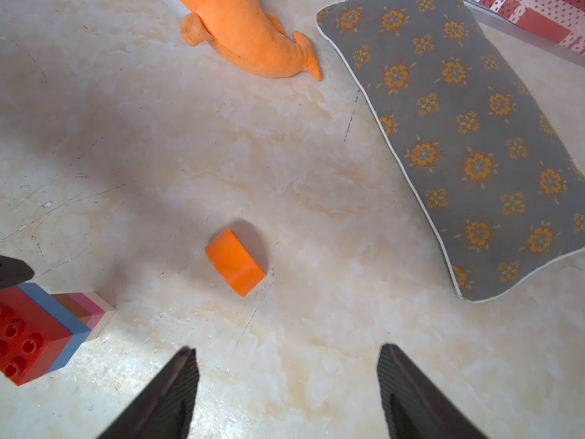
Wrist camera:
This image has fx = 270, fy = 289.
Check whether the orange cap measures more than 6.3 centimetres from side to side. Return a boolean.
false
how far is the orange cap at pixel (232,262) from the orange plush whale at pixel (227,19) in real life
~24.1 centimetres
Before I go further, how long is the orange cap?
~6.0 centimetres
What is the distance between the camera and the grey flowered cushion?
~26.2 centimetres
